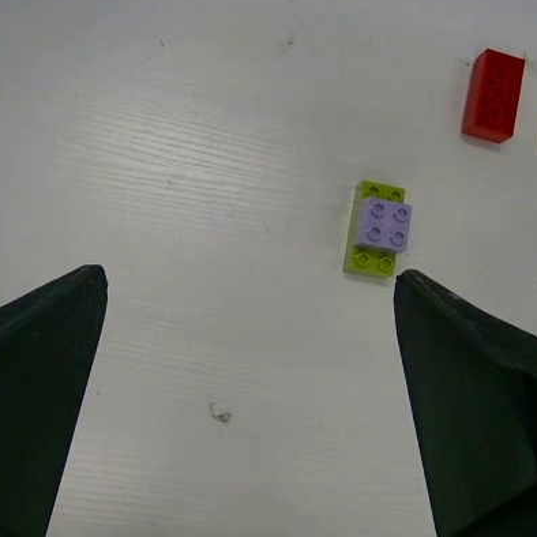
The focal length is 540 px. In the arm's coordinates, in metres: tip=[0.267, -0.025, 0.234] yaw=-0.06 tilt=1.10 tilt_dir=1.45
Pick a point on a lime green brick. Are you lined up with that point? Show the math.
Lime green brick: at (363, 261)
Going straight down, the gripper lands at: (215, 309)
Offset right in the picture ≈ 0.099 m
Offset up in the picture ≈ 0.033 m
Picture right, in the arm's axes = (cos(yaw), sin(yaw)) = (cos(-0.06), sin(-0.06)) = (0.998, -0.060)
Picture up, in the arm's axes = (-sin(yaw), cos(yaw)) = (0.060, 0.998)
Move = offset right × picture right + offset up × picture up = 0.099 × (0.998, -0.060) + 0.033 × (0.060, 0.998) = (0.101, 0.027) m
New position = tip + move = (0.267, -0.025) + (0.101, 0.027) = (0.368, 0.002) m
Length of the move = √(0.101² + 0.027²) = 0.105 m
Lined up (within 0.02 m)? 0.105 ≥ 0.02, so no
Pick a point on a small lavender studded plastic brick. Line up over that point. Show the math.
Small lavender studded plastic brick: at (385, 220)
Going straight down, the gripper lands at: (215, 309)
Offset right in the picture ≈ 0.109 m
Offset up in the picture ≈ 0.059 m
Picture right, in the arm's axes = (cos(yaw), sin(yaw)) = (cos(-0.06), sin(-0.06)) = (0.998, -0.060)
Picture up, in the arm's axes = (-sin(yaw), cos(yaw)) = (0.060, 0.998)
Move = offset right × picture right + offset up × picture up = 0.109 × (0.998, -0.060) + 0.059 × (0.060, 0.998) = (0.112, 0.052) m
New position = tip + move = (0.267, -0.025) + (0.112, 0.052) = (0.379, 0.027) m
Length of the move = √(0.112² + 0.052²) = 0.123 m
Lined up before the move (within 0.02 m)? 0.123 ≥ 0.02, so no
